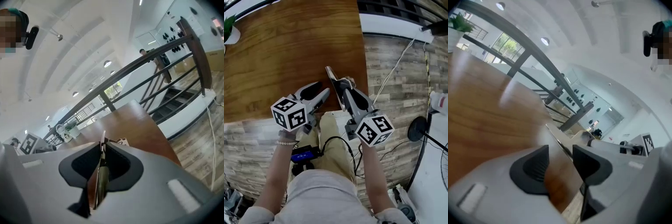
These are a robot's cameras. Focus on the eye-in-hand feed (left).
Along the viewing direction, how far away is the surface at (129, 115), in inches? 14.4 inches
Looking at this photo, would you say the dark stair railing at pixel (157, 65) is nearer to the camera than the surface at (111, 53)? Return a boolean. true
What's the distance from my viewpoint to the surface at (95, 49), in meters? 2.933 meters
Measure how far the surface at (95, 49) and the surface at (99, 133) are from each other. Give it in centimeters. 464.0 centimeters
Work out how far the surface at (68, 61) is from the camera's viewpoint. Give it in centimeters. 255.7 centimeters
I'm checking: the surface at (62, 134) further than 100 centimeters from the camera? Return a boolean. false
